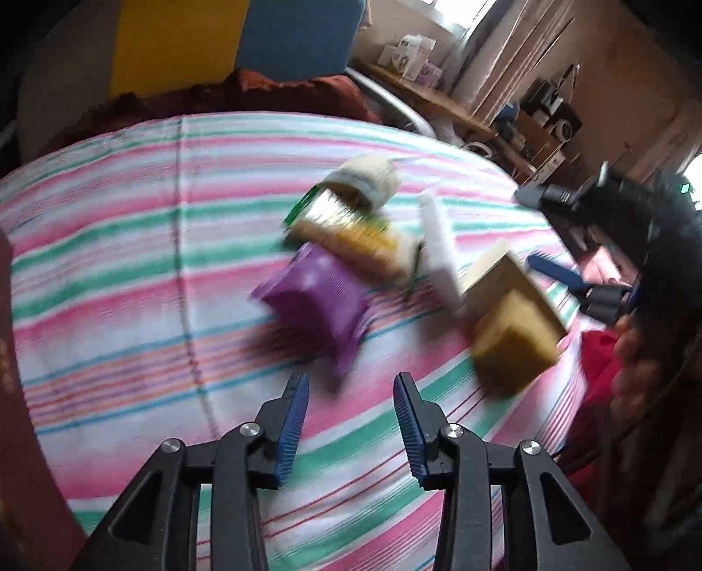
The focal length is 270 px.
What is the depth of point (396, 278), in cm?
21.1
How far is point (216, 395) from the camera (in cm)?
12.3
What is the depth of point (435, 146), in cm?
43.5
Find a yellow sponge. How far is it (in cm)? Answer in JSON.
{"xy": [515, 344], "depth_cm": 17.6}
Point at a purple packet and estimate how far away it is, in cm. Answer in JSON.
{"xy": [315, 296], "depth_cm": 13.4}
